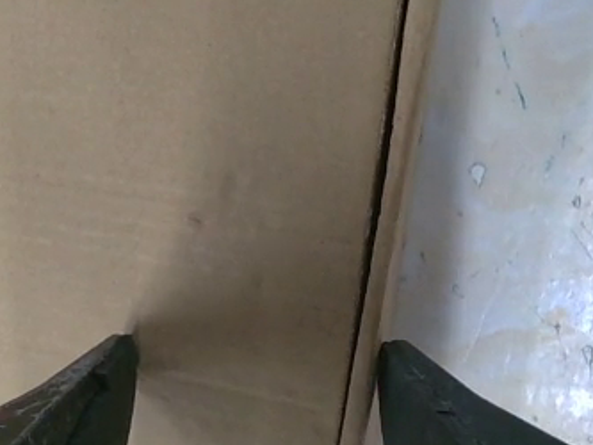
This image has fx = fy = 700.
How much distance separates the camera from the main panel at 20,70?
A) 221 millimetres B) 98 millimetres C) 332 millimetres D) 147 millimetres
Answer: D) 147 millimetres
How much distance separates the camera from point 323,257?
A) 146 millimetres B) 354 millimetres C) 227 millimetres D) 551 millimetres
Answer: A) 146 millimetres
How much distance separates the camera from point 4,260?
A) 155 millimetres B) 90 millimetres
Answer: A) 155 millimetres
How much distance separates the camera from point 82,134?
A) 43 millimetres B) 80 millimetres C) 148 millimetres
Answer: C) 148 millimetres
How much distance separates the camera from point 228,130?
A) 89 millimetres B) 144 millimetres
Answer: B) 144 millimetres
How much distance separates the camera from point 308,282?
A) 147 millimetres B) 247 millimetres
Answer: A) 147 millimetres
